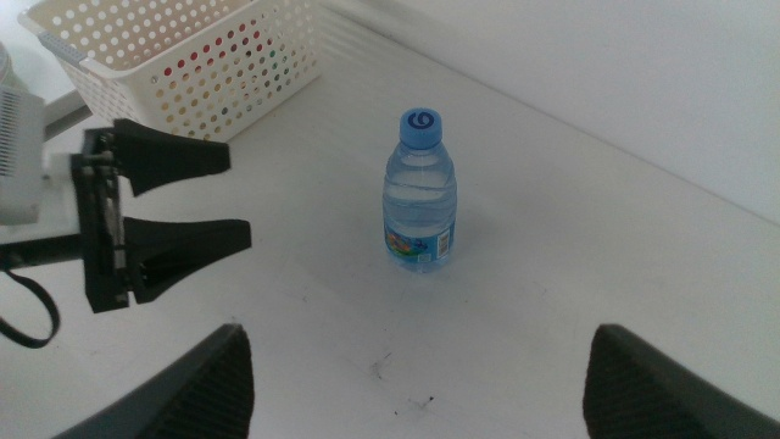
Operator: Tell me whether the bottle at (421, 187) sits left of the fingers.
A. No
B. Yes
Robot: A.
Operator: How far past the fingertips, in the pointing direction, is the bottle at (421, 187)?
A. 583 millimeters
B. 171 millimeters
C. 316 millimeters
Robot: C.
